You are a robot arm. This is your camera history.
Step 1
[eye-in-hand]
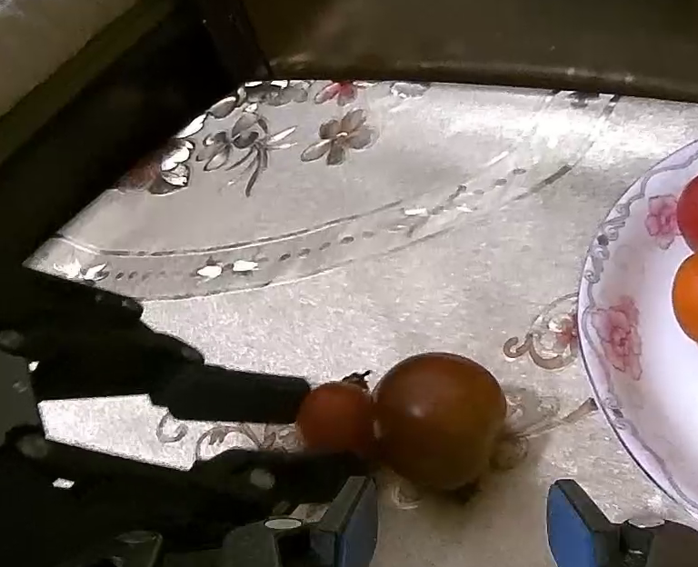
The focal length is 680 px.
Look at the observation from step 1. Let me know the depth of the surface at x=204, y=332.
Around 302 millimeters.
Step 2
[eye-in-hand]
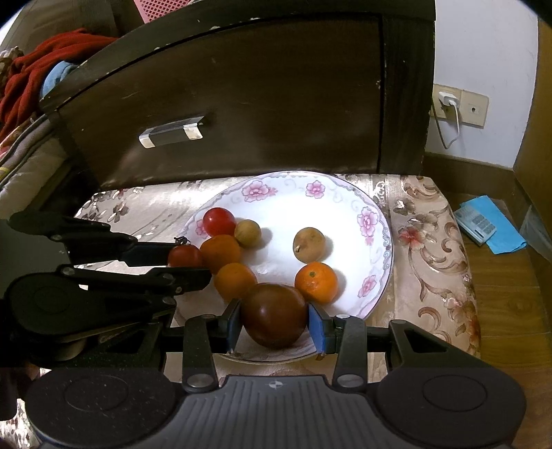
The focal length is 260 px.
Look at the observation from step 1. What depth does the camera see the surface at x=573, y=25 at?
Around 287 millimeters.
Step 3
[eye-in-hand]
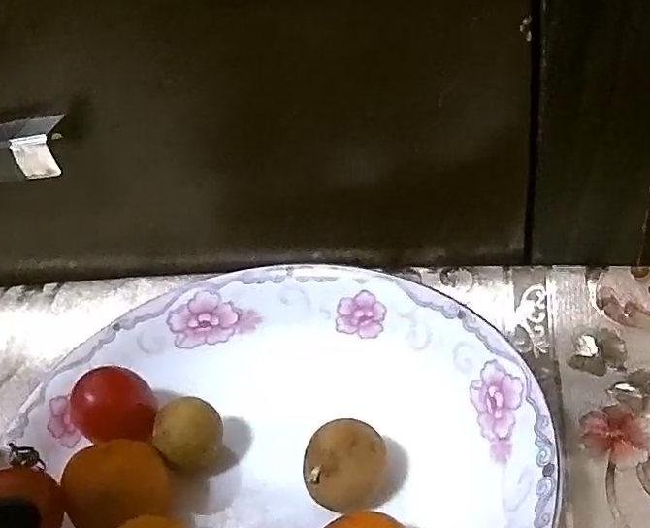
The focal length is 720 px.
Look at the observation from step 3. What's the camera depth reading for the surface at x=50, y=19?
Around 253 millimeters.
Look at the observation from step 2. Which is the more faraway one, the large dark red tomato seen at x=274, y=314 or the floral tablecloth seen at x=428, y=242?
The floral tablecloth.
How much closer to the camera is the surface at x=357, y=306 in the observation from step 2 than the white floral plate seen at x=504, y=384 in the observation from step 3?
61 millimeters.
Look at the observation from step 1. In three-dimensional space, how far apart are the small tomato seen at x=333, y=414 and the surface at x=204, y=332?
Around 113 millimeters.
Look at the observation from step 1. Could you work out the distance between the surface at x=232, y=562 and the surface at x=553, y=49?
Around 290 millimeters.
